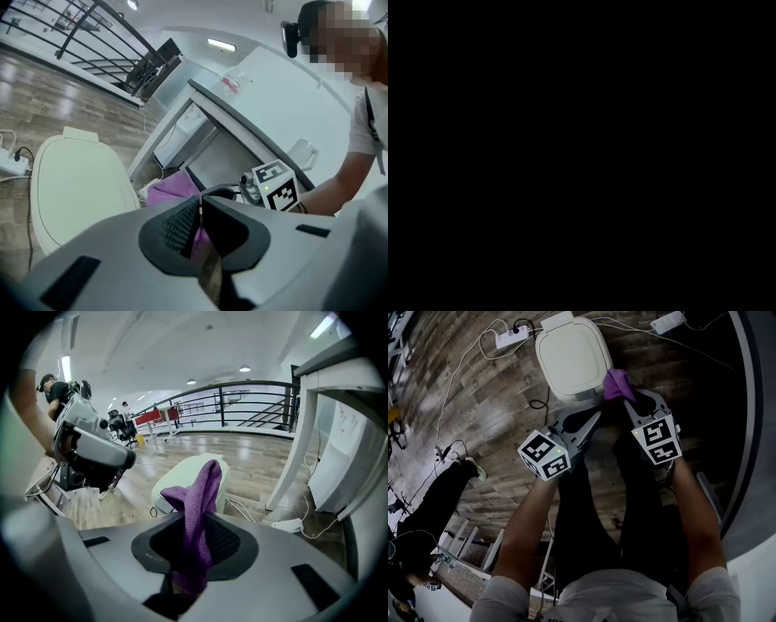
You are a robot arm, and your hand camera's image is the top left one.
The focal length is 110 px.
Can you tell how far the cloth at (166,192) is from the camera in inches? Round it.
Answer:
That's 8 inches.
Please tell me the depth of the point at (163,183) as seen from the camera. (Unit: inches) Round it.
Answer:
The camera is 8 inches from the point at (163,183).
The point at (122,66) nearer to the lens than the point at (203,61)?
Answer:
yes
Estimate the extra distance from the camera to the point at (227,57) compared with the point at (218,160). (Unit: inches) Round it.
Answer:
56 inches, approximately.
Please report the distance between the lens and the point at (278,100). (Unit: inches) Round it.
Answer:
About 35 inches from the camera.
